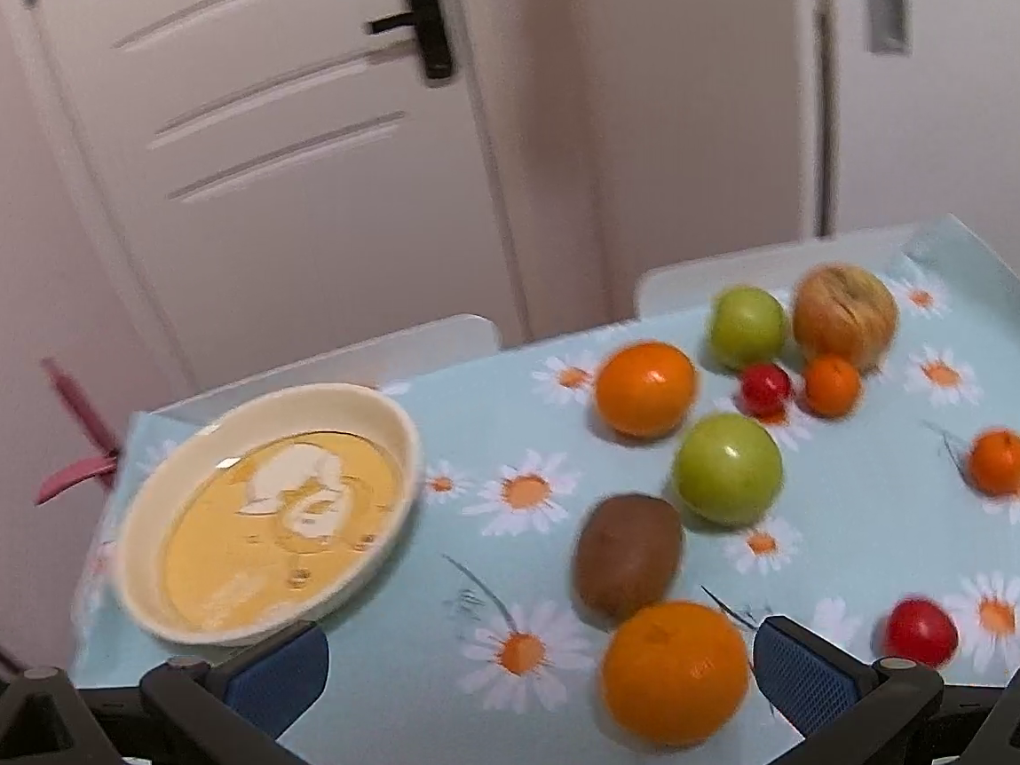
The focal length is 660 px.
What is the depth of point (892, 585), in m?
0.283
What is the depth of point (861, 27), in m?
0.401
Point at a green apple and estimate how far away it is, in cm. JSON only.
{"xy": [729, 458], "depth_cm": 30.1}
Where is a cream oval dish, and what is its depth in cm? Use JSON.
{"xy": [285, 502], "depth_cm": 38.7}
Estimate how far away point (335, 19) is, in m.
0.929
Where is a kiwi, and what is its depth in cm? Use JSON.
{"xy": [630, 539], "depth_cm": 29.2}
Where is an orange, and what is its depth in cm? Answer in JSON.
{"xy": [675, 666], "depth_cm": 23.3}
